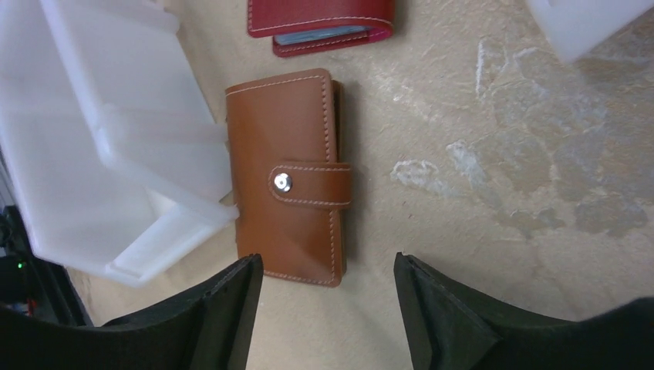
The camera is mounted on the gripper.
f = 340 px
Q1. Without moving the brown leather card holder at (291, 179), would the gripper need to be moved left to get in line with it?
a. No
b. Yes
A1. b. Yes

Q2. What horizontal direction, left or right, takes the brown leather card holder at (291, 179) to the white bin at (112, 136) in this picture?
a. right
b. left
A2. b. left

